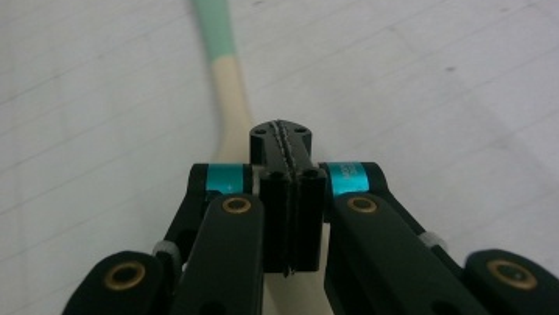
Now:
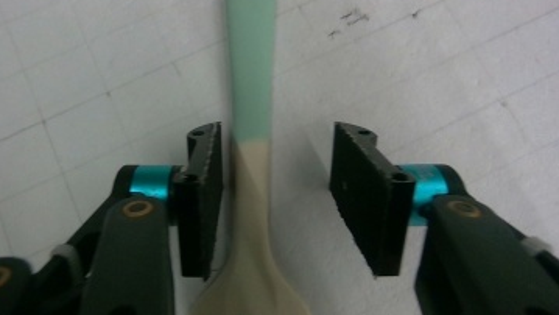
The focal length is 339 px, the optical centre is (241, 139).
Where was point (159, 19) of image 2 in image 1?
[140, 12]
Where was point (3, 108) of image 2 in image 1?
[34, 73]
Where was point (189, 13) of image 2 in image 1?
[160, 6]
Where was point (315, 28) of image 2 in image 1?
[244, 2]
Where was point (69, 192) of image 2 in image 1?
[63, 118]
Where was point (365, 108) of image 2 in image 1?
[278, 44]
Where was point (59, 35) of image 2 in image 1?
[77, 29]
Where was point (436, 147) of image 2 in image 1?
[335, 62]
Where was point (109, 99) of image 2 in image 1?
[101, 60]
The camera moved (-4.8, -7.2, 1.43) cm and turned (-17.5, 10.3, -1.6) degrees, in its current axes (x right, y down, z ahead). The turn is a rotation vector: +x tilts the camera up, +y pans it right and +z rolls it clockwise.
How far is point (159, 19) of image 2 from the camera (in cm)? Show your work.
Same point in image 1: (140, 12)
Lens distortion: small
Without the rotation = (140, 12) rotated by (17.5, -10.3, 1.6) degrees = (46, -150)
Shift in y = -150 − 19 = -169 px
Pixels from centre = -150 − 139 = -289 px
Depth = (focal length × move down − pixels from centre × move ahead) ÷ shift = (339 × (-7.2) − (-289) × 1.43) ÷ (-169) = (-2440.8 − (-413.27)) ÷ (-169) = -2027.53 ÷ (-169) = 12.0 cm
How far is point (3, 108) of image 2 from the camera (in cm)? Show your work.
Same point in image 1: (34, 73)
Lens distortion: small
Without the rotation = (34, 73) rotated by (17.5, -10.3, 1.6) degrees = (-94, -76)
Shift in y = -76 − 108 = -184 px
Pixels from centre = -76 − 139 = -215 px
Depth = (focal length × move down − pixels from centre × move ahead) ÷ shift = (339 × (-7.2) − (-215) × 1.43) ÷ (-184) = (-2440.8 − (-307.45)) ÷ (-184) = -2133.35 ÷ (-184) = 11.6 cm
